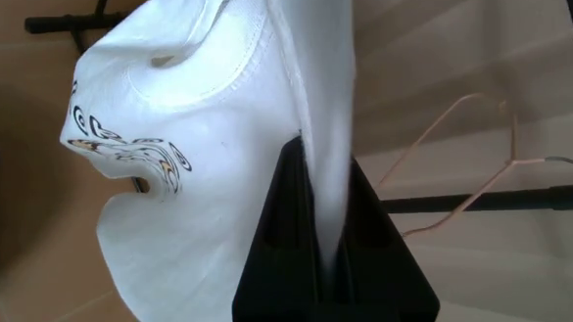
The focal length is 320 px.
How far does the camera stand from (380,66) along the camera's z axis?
65.9cm

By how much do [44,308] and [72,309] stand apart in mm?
73

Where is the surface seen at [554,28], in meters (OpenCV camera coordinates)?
(0.378, -0.186, 0.432)

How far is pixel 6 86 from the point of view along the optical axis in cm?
90.9

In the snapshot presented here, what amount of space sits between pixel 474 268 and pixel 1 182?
1225 mm

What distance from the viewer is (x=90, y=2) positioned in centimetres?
107.4

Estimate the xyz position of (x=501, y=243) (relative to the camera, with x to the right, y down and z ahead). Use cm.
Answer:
(40.9, 15.7, 58.7)

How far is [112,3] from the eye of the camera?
1109mm

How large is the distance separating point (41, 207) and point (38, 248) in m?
0.120

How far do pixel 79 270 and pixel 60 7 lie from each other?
0.843 metres

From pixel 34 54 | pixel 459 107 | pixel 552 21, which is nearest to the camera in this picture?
pixel 552 21

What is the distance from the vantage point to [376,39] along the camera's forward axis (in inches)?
25.37

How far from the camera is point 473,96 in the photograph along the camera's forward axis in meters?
0.542

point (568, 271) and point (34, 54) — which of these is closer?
point (568, 271)

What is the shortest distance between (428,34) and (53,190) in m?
1.090

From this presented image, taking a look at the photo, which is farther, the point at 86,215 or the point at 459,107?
the point at 86,215

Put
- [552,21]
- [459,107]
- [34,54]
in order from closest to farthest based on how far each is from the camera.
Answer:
[552,21] → [459,107] → [34,54]

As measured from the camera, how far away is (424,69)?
1.949ft

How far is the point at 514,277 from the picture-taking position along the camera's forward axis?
58.5 cm

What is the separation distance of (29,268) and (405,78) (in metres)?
1.131

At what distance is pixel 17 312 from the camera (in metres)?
0.886

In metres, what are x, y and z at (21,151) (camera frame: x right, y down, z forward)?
(-0.774, -0.028, 0.916)

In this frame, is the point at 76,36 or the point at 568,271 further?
the point at 76,36
